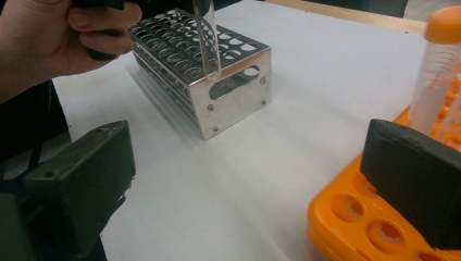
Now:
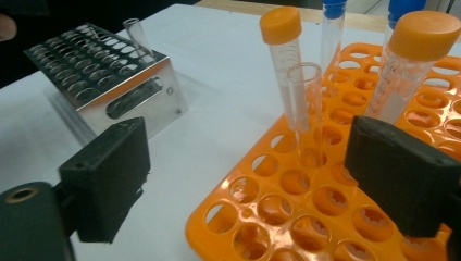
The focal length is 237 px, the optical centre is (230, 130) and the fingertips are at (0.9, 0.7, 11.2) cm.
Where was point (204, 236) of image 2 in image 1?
[333, 221]
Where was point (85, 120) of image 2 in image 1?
[191, 96]
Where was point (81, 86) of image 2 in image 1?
[186, 64]
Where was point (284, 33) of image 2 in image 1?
[455, 33]
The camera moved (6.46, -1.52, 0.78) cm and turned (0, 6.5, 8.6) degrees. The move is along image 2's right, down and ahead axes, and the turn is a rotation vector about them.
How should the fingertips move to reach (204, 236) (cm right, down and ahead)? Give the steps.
Same point in image 1: (333, 221)
Lens distortion: small
Without the rotation = (333, 221) rotated by (0, -6.5, -8.6) degrees = (314, 203)
Shift in x = 314 - 204 = 110 px
Pixels from centre = 314 - 230 = 84 px
Depth = (focal length · move right - pixels from centre · move ahead) / shift = (237 · 6.46 - 84 · 0.78) / 110 = (1531.02 - 65.52) / 110 = 1465.5 / 110 = 13.3 cm
Right of the camera = (x - centre x) · depth / focal length = (204 - 230) · 13.3 / 237 = -1.5 cm
Down from the camera = (y - centre y) · depth / focal length = (236 - 130) · 13.3 / 237 = 5.9 cm
From the fingertips = (right, down, depth) - fingertips = (-1.5, 5.9, 13.3) - (0.9, 0.7, 11.2) = (-2.4, 5.2, 2.1) cm
Between the fingers? no
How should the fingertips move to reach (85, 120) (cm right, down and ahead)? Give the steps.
Same point in image 1: (191, 96)
Lens distortion: small
Without the rotation = (191, 96) rotated by (0, -6.5, -8.6) degrees = (158, 104)
Shift in x = 158 - 85 = 73 px
Pixels from centre = 158 - 230 = -72 px
Depth = (focal length · move right - pixels from centre · move ahead) / shift = (237 · 6.46 - (-72) · 0.78) / 73 = (1531.02 - (-56.16)) / 73 = 1587.18 / 73 = 21.7 cm
Right of the camera = (x - centre x) · depth / focal length = (85 - 230) · 21.7 / 237 = -13.3 cm
Down from the camera = (y - centre y) · depth / focal length = (120 - 130) · 21.7 / 237 = -0.9 cm
From the fingertips = (right, down, depth) - fingertips = (-13.3, -0.9, 21.7) - (0.9, 0.7, 11.2) = (-14.2, -1.6, 10.5) cm
Between the fingers? no
